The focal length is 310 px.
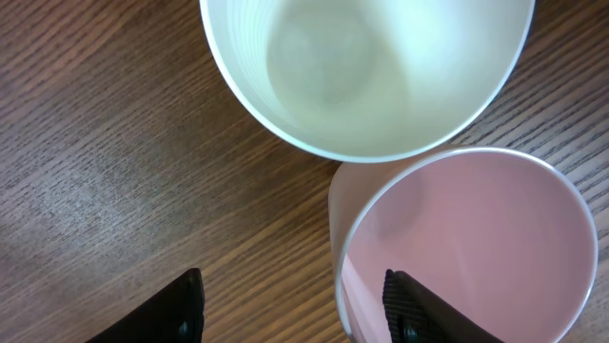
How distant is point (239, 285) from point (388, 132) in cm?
12.7

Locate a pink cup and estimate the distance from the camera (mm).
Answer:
(476, 249), 132 mm

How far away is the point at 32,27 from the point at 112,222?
100 millimetres

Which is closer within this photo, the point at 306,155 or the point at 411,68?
the point at 411,68

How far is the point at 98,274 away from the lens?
6.74 inches

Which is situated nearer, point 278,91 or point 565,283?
point 565,283

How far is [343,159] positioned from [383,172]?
0.060 feet

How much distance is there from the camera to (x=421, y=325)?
7.1 centimetres

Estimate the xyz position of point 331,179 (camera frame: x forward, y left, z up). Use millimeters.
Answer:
(166, -16, -5)

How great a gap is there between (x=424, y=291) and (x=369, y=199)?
0.086 ft

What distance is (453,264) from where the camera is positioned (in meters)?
0.142

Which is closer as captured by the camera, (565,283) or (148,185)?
(565,283)

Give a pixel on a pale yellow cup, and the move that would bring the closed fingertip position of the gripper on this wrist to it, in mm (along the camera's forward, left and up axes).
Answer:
[362, 66], offset (56, -30, 86)

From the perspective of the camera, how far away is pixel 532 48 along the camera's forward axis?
0.157 metres

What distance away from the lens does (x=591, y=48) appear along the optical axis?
0.519 feet

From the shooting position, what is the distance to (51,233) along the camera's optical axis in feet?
0.540

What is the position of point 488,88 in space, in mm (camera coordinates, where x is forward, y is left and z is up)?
(77, -47, 21)

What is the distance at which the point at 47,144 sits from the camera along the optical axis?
0.154m

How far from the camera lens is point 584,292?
3.54 inches
